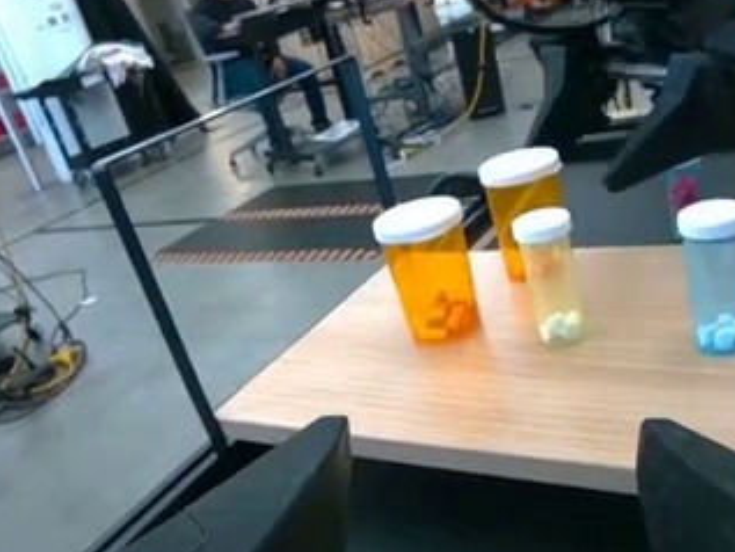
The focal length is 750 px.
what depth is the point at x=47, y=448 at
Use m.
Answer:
Roughly 1.880m.
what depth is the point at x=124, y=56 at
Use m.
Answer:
Roughly 3.541m.
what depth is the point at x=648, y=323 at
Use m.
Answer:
Roughly 0.346m.
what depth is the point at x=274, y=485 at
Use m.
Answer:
Roughly 0.081m.
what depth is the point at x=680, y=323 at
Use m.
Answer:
Roughly 0.337m.
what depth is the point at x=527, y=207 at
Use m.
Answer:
Roughly 0.404m.
